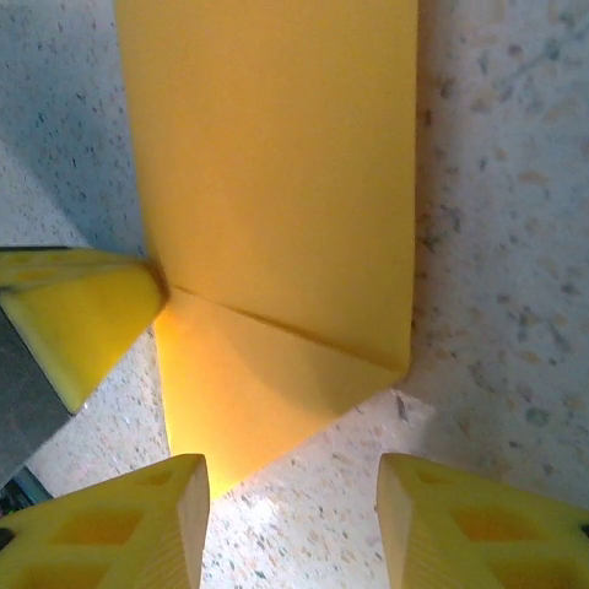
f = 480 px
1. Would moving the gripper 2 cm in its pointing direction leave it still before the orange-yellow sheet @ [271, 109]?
Yes.
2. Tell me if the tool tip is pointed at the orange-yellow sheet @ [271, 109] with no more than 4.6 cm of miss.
No.
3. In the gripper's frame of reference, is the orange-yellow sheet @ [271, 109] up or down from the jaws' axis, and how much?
Up by 6.4 cm.
